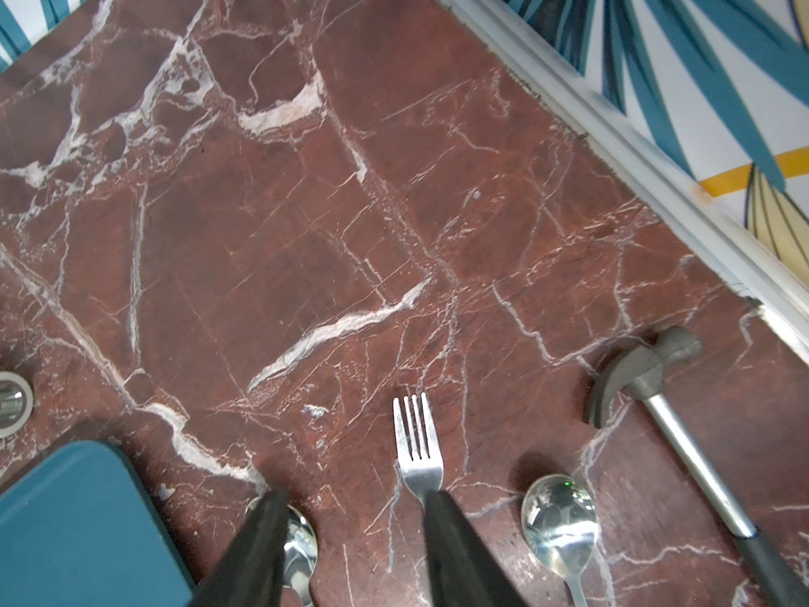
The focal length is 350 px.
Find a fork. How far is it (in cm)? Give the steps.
Pixel: (419, 457)
Endpoints: (398, 455), (438, 445)
Size in pixels = sqrt((438 - 398)**2 + (455 - 445)**2) = 41 px
True size ~ 2.3 cm
Distance from the camera = focal length * true size / size in pixels = 350 * 2.3 / 41 = 19.6 cm
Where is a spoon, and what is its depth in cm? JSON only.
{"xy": [558, 509], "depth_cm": 17.3}
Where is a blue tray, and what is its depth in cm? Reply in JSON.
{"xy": [65, 555], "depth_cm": 21.4}
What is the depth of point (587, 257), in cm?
20.6
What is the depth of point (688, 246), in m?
0.200
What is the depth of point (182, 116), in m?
0.257
